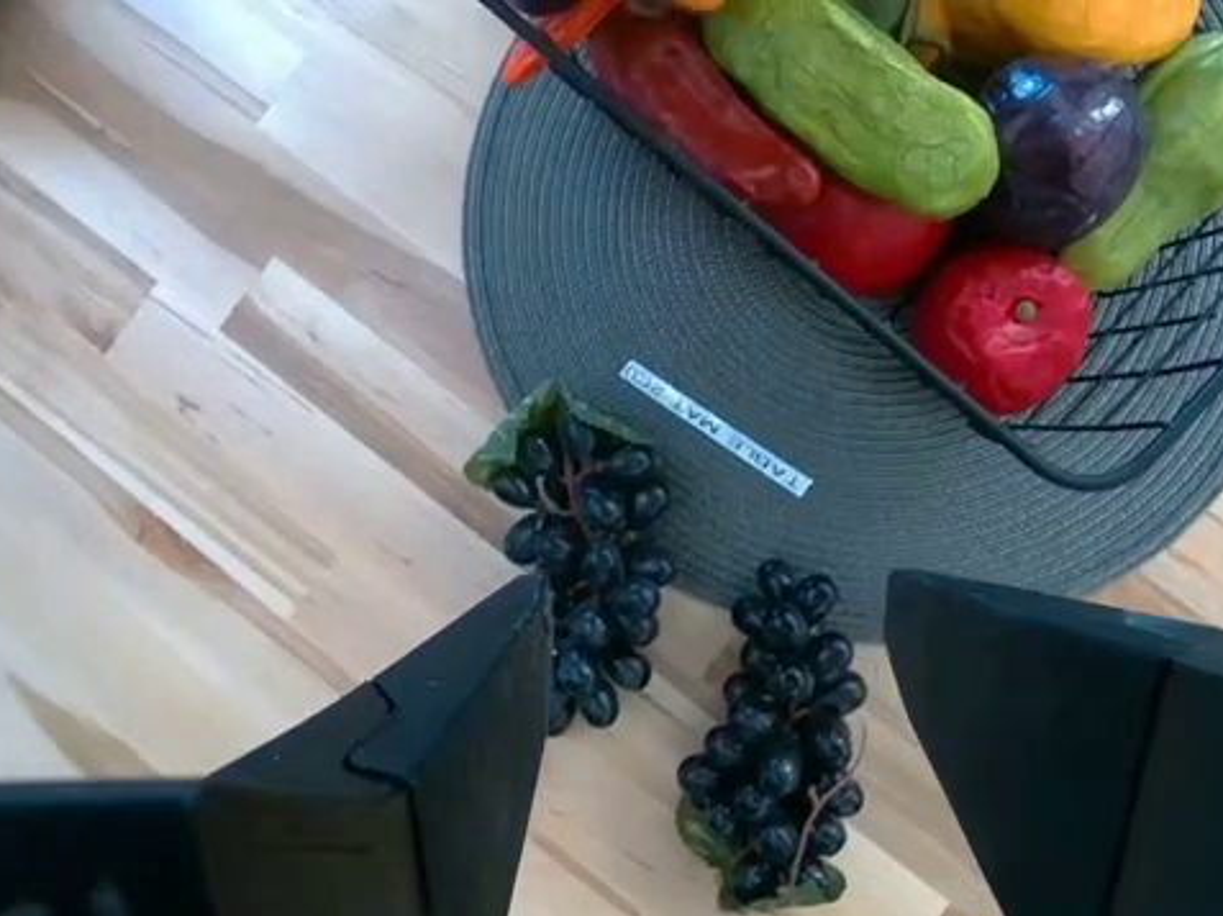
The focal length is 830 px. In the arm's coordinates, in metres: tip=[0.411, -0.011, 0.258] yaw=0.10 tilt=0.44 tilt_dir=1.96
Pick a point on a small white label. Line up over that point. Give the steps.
Small white label: pixel (714, 427)
Going straight down, the gripper lands at: (750, 545)
Error right in the image ≈ -0.016 m
Error up in the image ≈ 0.053 m
Image right, in the arm's axes = (cos(yaw), sin(yaw)) = (cos(0.10), sin(0.10)) = (0.995, 0.100)
Image up, in the arm's axes = (-sin(yaw), cos(yaw)) = (-0.100, 0.995)
Move = error right × image right + error up × image up = -0.016 × (0.995, 0.100) + 0.053 × (-0.100, 0.995) = (-0.021, 0.051) m
New position = tip + move = (0.411, -0.011) + (-0.021, 0.051) = (0.390, 0.040) m
Length of the move = √((-0.021)² + 0.051²) = 0.055 m
Lined up already (within 0.02 m)? 0.055 ≥ 0.02, so no
